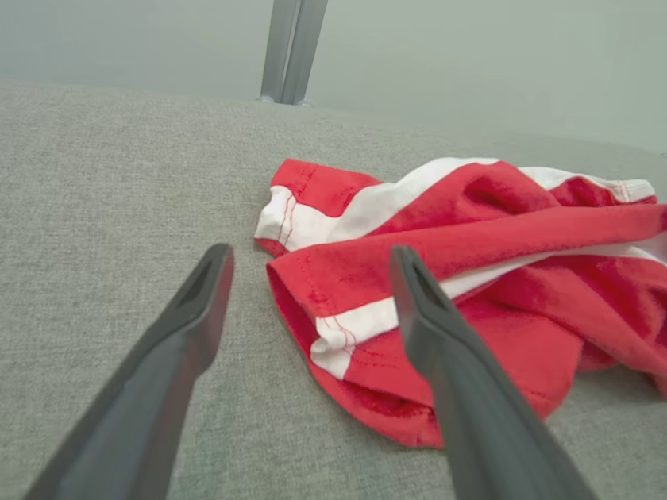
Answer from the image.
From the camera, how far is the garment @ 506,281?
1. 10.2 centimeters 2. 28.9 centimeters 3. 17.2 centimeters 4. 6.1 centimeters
3
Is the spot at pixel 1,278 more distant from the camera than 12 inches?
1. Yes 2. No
2
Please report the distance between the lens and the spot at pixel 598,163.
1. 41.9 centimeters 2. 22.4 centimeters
1
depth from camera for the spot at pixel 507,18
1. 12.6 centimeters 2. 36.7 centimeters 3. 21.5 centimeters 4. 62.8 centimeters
4
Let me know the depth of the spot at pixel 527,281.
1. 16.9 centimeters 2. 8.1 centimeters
1
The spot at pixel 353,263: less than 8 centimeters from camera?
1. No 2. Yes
1
